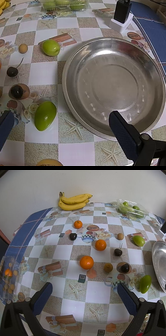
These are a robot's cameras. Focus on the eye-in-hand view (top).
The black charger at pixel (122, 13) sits 29.2 centimeters from the camera.
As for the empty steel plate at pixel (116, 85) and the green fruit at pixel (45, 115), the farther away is the empty steel plate.
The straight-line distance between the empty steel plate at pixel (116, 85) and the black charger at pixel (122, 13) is 21.3 centimeters.
